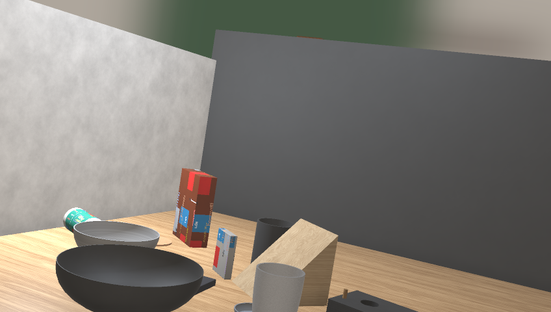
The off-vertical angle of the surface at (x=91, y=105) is 0°.
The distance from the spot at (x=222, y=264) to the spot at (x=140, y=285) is 214 mm.
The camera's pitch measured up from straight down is 86°.
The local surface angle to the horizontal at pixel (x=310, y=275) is 90°.
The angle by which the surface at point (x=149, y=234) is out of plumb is 12°.
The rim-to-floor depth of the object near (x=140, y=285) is 65 mm.
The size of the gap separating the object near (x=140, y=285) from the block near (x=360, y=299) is 242 mm.
